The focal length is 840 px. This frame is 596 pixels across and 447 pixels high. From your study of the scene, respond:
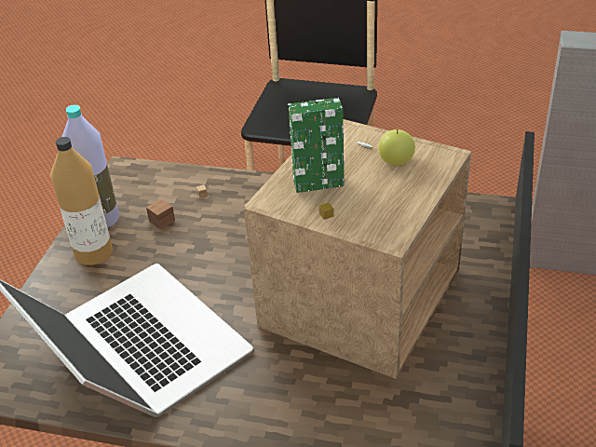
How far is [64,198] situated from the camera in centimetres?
178.4

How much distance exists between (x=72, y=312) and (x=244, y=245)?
0.41 meters

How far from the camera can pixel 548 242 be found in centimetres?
299.0

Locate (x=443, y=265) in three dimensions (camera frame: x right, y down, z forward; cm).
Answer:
(31.8, 9.3, 182.7)

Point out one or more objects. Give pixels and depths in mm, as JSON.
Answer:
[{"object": "laptop", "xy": [138, 340], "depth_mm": 1701}, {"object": "cube", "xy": [160, 213], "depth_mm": 1963}]

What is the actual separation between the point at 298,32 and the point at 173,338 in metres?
1.76

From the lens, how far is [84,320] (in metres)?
1.75

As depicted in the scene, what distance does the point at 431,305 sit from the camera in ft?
5.70

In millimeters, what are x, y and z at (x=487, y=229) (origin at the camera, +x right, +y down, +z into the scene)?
(437, 14, 1930)

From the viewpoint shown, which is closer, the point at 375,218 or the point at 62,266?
the point at 375,218

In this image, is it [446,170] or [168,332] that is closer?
[446,170]

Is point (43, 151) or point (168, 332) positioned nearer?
point (168, 332)

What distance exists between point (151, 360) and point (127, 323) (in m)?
0.12

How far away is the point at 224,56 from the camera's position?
4.44 m

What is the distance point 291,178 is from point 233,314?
0.35 meters

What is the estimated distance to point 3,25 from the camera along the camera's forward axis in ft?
15.91

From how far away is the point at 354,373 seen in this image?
162.3cm

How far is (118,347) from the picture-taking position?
1688 mm
